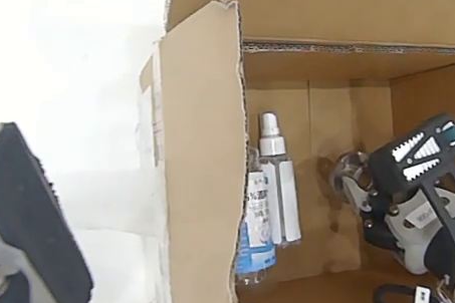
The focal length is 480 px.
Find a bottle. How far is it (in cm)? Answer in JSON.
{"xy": [286, 226], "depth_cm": 49.3}
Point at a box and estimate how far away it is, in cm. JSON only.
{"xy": [349, 13], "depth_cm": 35.2}
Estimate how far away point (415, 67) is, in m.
0.494
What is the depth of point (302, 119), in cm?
53.8
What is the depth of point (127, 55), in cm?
47.3
